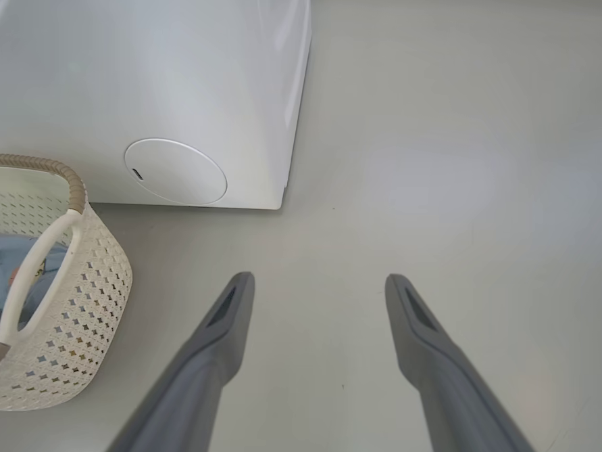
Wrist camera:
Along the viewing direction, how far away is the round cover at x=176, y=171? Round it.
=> It's 35 centimetres away.
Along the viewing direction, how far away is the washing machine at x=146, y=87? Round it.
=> It's 27 centimetres away.
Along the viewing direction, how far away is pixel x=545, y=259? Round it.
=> It's 36 centimetres away.
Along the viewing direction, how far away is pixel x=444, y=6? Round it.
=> It's 65 centimetres away.
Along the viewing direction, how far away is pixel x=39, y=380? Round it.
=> It's 25 centimetres away.
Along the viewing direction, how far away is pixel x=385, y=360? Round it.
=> It's 32 centimetres away.
